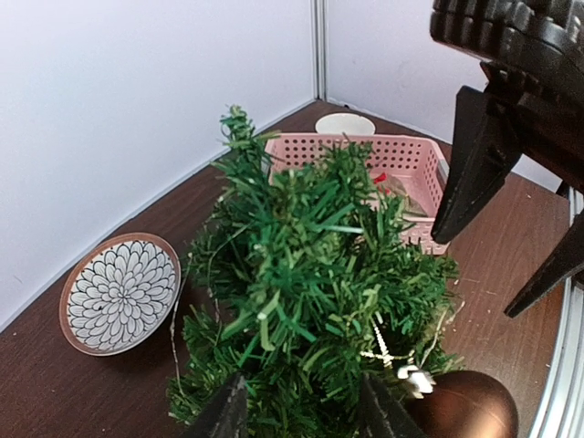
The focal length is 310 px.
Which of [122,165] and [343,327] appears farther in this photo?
[122,165]

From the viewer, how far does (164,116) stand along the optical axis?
0.525 m

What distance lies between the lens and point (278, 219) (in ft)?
0.333

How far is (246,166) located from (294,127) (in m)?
0.629

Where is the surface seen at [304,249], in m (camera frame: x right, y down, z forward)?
(0.001, 0.007, 0.105)

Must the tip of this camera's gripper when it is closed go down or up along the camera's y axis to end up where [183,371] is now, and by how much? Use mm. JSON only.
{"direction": "down", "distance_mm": 122}

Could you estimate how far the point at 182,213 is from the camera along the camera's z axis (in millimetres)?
522

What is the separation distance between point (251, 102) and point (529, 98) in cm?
66.4

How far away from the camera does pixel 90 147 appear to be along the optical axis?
0.431 metres

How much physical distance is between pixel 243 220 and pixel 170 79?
496 millimetres

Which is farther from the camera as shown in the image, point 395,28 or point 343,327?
point 395,28

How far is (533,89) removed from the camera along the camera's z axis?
10.0 cm

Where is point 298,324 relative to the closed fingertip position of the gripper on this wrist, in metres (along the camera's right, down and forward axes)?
(-0.002, -0.021, 0.006)

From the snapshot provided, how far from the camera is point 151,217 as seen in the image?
52.0cm

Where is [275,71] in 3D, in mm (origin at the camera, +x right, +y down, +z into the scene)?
(-63, -388, 692)

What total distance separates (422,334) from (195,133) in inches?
23.64

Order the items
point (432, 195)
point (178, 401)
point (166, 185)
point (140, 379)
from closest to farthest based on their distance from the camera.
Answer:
point (178, 401) → point (140, 379) → point (432, 195) → point (166, 185)

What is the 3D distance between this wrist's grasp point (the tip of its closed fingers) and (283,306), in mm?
29

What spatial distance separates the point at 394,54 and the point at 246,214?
0.705 metres

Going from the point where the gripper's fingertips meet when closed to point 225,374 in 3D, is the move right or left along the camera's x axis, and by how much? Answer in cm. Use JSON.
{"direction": "left", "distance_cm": 3.7}

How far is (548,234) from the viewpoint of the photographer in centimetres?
44.0

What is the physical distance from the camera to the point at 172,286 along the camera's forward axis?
38.7 cm

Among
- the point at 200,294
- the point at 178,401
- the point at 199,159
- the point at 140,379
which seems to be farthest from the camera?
the point at 199,159

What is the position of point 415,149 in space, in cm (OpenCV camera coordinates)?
(20.7, -14.2, 51.3)

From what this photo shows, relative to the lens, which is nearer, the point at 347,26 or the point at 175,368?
the point at 175,368

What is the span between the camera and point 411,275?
14.3 cm

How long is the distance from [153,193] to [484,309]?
62.2 cm
